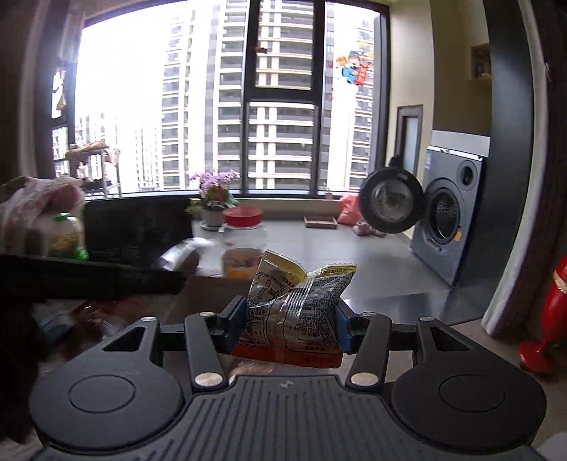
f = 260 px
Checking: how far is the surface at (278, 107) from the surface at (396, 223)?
151 centimetres
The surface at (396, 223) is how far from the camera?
188 centimetres
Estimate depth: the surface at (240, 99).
223 centimetres
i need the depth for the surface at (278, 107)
230 centimetres
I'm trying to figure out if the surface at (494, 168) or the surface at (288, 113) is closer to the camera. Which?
The surface at (494, 168)
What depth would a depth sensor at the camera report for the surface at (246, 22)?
190 centimetres
